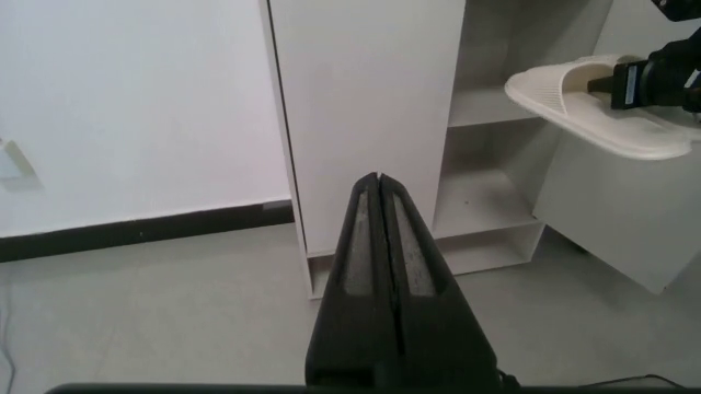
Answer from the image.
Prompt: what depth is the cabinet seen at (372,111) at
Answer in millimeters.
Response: ~470 millimeters

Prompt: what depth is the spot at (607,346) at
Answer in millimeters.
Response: ~626 millimeters

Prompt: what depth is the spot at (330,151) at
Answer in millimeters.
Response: ~495 millimeters

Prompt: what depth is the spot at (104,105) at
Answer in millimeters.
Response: ~641 millimeters

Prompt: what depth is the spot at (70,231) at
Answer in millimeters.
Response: ~758 millimeters

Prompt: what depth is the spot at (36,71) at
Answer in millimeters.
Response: ~593 millimeters

